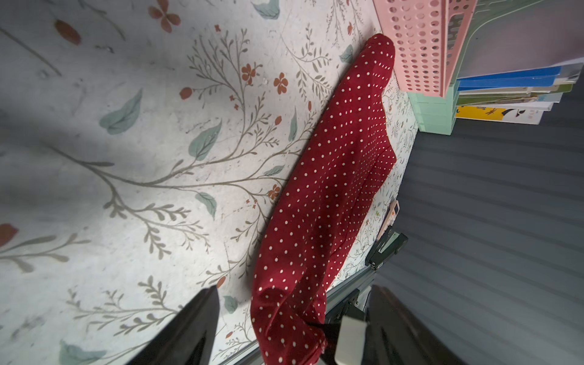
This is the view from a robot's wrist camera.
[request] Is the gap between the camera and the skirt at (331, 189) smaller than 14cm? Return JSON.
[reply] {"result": false}
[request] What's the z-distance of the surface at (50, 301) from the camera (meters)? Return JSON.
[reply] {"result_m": 0.102}
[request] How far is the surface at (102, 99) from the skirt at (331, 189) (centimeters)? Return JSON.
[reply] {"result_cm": 23.5}
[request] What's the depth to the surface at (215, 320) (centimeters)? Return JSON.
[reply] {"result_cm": 11.3}
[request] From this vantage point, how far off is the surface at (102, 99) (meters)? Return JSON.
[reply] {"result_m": 0.097}
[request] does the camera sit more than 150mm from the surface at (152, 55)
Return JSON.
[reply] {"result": false}
